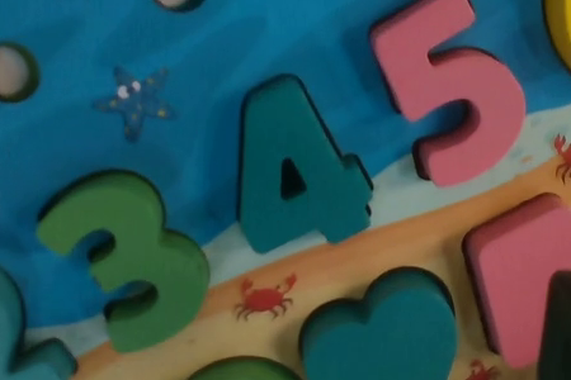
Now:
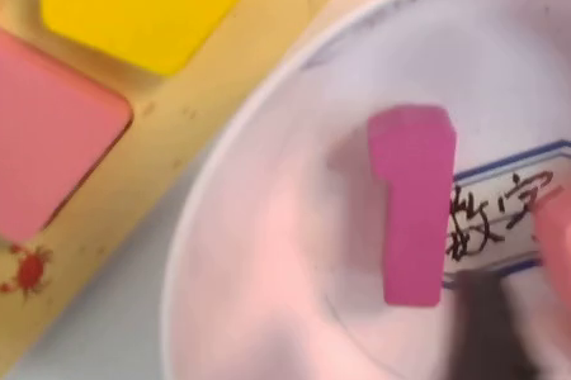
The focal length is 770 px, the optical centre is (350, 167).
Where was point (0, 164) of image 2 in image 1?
[538, 311]
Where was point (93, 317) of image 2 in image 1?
out of view
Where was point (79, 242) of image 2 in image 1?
[525, 373]
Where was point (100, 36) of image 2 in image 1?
out of view
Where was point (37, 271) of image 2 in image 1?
out of view
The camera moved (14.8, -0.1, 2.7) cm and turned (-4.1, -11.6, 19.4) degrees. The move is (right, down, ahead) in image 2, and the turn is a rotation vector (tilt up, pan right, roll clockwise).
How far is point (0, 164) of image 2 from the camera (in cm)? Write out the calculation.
Same point in image 1: (538, 311)
Lens distortion: small
With the camera's turn undone = (538, 311) rotated by (4.1, 11.6, -19.4) degrees = (741, 162)
Parallax in x = 741 - 0 = 741 px
Pixels from centre = 741 - 350 = 391 px
Depth = (focal length * move right - pixels from centre * move ahead) / parallax = (770 * 14.8 - 391 * 2.7) / 741 = (11396 - 1055.7) / 741 = 10340.3 / 741 = 14.0 cm
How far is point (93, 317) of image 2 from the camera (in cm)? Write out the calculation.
Same point in image 1: out of view, so can't triangulate
Depth: about 16.3 cm
